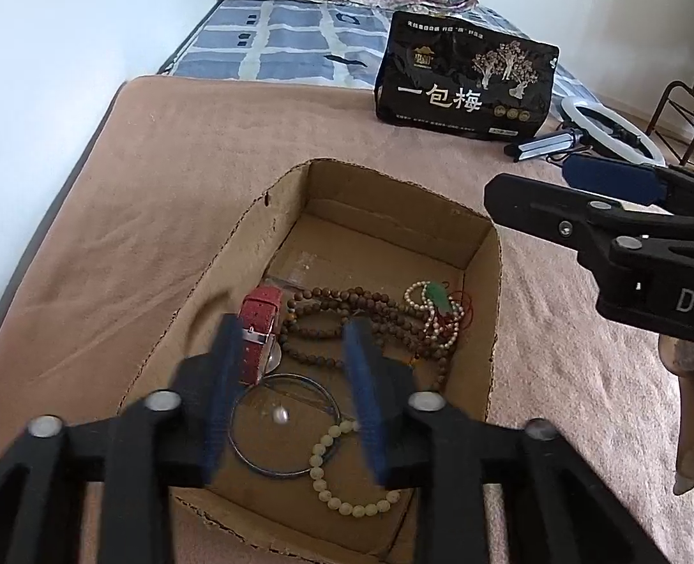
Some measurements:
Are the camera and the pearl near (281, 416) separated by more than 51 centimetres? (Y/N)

N.

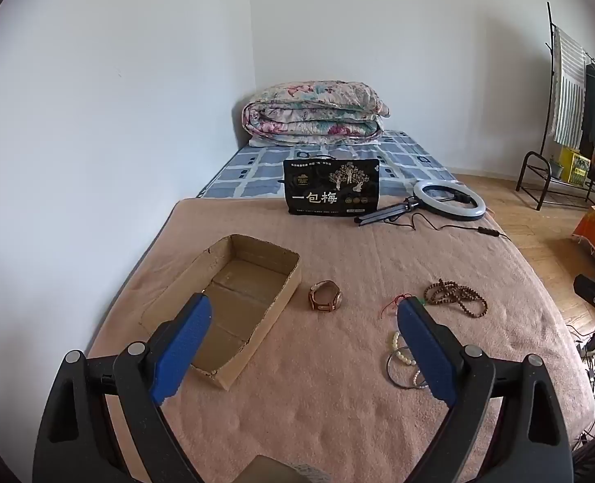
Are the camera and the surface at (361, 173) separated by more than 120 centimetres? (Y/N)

N.

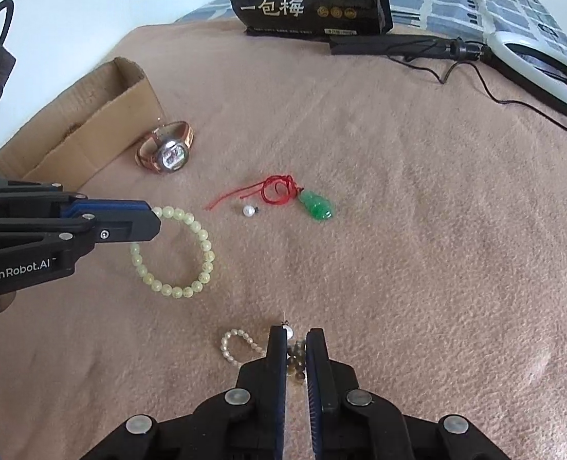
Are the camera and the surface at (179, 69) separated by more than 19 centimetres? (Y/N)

Y.

